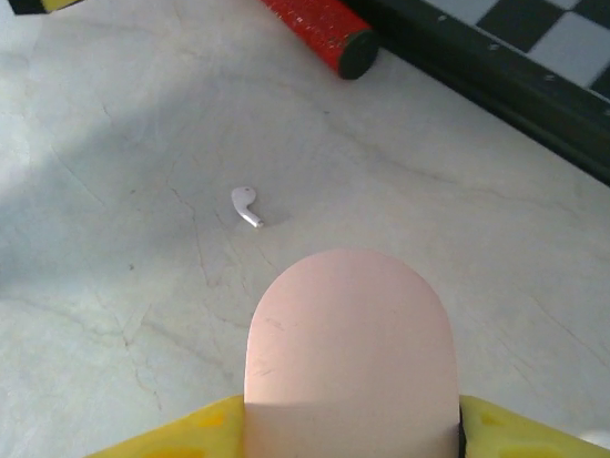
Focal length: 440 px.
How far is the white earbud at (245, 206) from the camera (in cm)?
32.4
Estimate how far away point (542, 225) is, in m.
0.267
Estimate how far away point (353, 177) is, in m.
0.299
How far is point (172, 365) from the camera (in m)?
0.281
